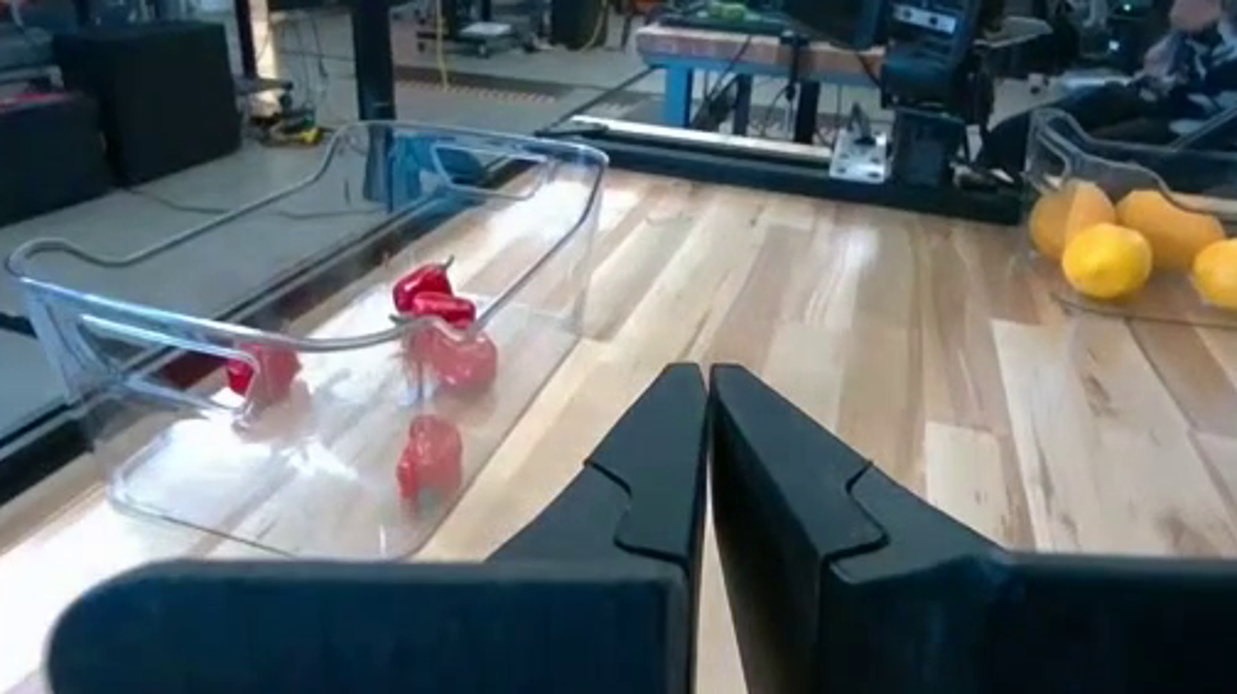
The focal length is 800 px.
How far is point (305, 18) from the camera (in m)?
4.33
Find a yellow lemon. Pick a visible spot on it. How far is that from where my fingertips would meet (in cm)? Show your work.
Where the fingertips would meet: pixel (712, 405), depth: about 11.0 cm
Yellow lemon: pixel (1105, 261), depth: about 53.2 cm
Ahead = object depth - fingertip depth = 53.2 - 11.0 = 42.2 cm
Right of the fingertips: about 30.5 cm
Down from the fingertips: about -2.3 cm
Straight-line distance = sqrt(ahead^2 + right^2 + down^2) = sqrt(42.2^2 + 30.5^2 + (-2.3)^2) = 52.1 cm
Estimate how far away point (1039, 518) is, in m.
0.34
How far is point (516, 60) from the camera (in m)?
5.10
